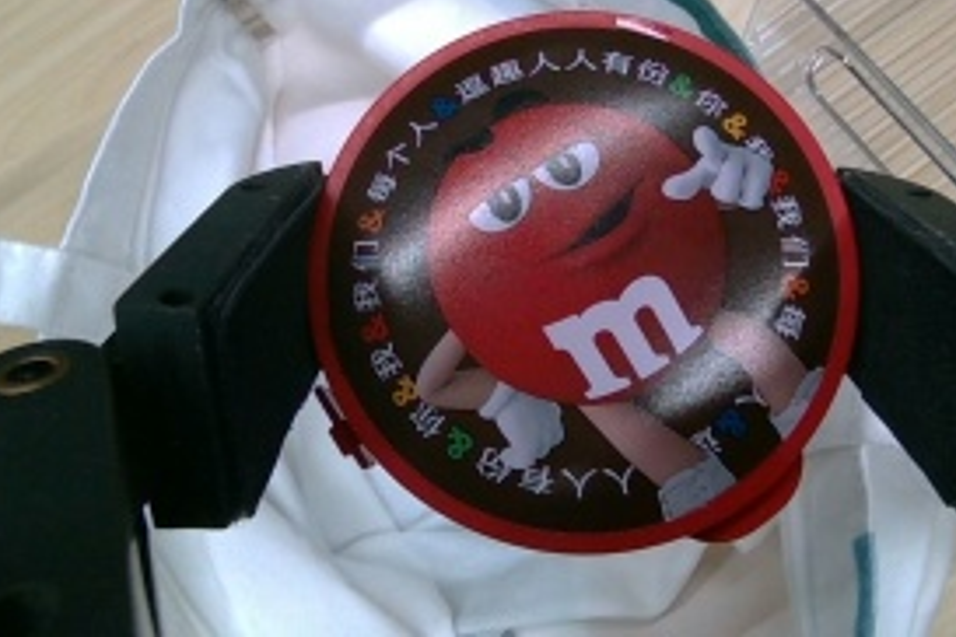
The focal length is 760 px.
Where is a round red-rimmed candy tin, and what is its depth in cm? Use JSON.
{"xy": [583, 260], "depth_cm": 8.6}
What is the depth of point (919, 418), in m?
0.08
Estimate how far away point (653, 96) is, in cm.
8.9
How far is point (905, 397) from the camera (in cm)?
8.4
